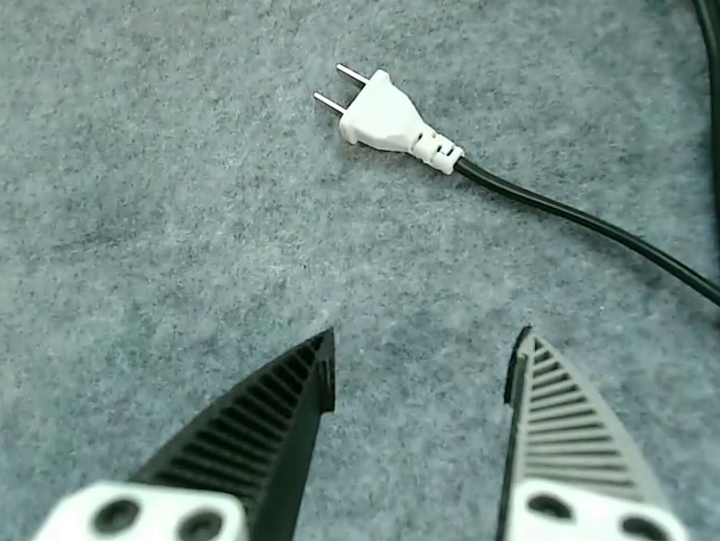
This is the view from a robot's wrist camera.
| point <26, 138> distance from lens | 20 cm |
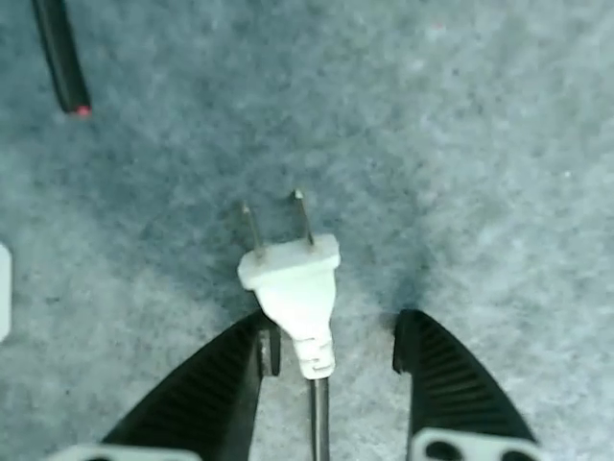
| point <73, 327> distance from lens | 12 cm |
